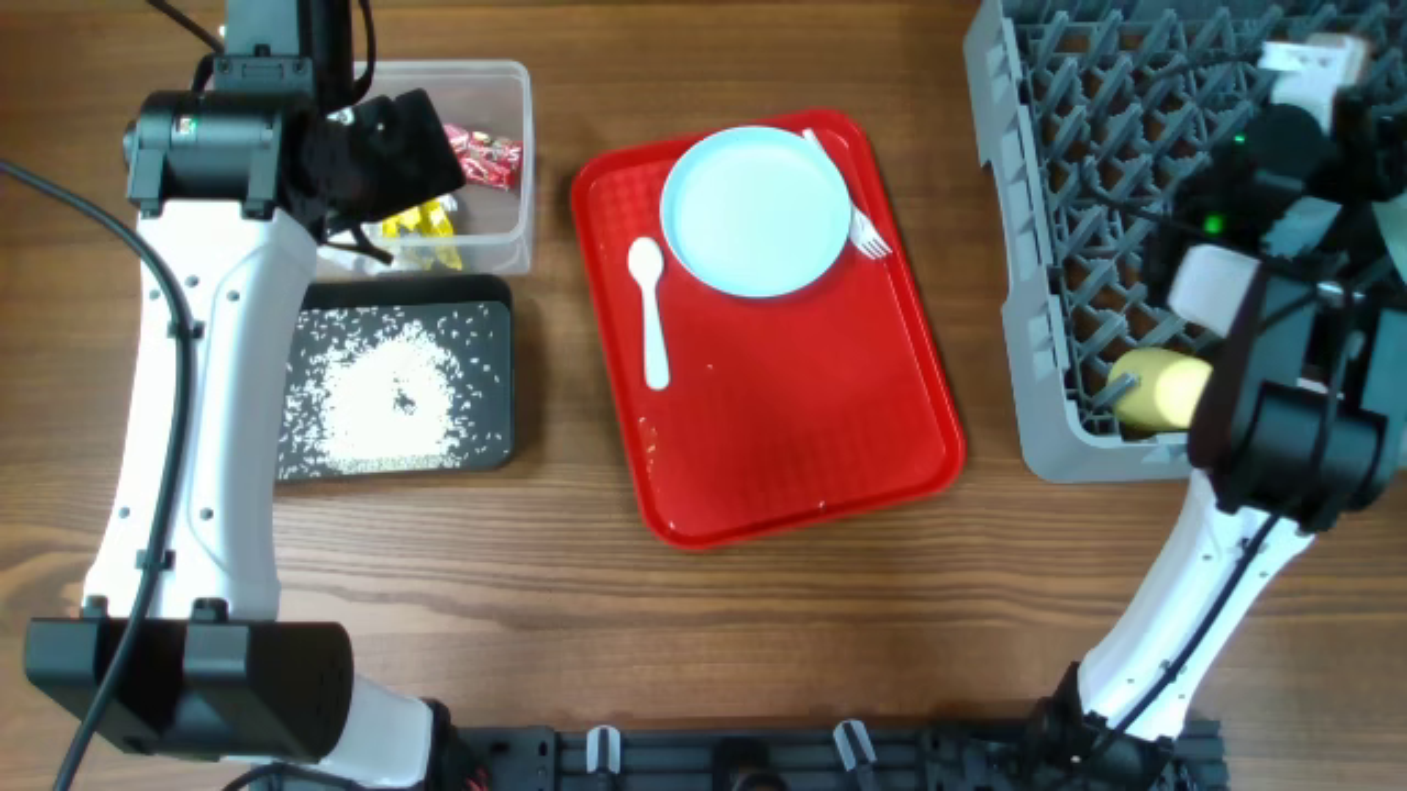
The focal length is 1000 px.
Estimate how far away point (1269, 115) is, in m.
0.722
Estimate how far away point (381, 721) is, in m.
0.610
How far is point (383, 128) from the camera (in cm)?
62.4
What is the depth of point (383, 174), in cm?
62.6
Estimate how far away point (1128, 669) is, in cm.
65.2
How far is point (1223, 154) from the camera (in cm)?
75.1
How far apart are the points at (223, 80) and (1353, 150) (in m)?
0.785
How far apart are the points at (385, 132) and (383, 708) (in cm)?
35.6
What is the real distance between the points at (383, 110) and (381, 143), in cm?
2.0
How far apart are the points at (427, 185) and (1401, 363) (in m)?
0.575
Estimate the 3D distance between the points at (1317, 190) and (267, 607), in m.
0.819
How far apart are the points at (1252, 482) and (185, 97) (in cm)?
58.8
